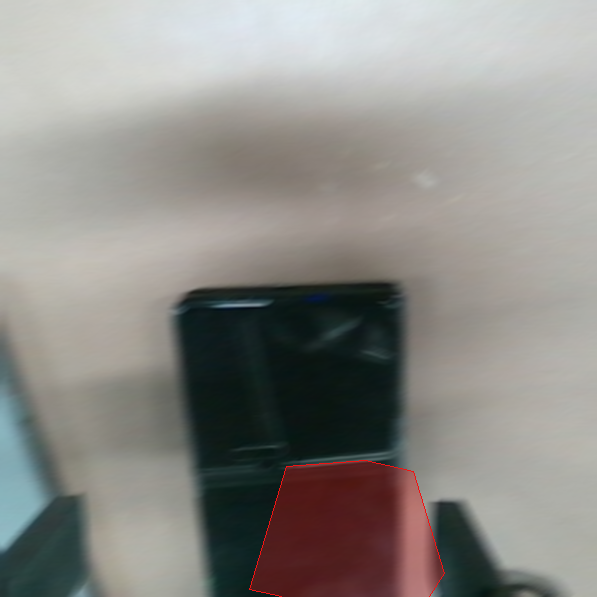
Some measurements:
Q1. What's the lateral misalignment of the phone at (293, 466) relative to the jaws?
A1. Right by 8 mm

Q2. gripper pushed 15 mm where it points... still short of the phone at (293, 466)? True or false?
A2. True

